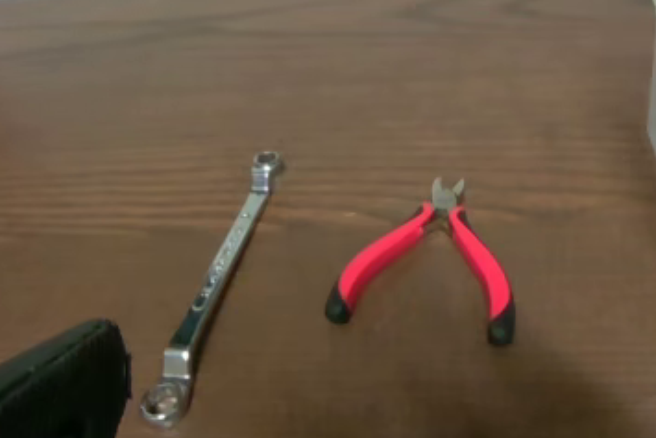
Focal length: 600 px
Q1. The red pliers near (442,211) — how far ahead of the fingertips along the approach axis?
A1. 208 millimeters

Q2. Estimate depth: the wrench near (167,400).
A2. 255 millimeters

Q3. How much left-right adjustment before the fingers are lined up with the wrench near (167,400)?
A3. left 107 millimeters

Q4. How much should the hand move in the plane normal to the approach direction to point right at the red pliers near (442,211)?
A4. right 13 millimeters; down 105 millimeters

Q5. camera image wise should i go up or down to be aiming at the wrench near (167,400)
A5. down

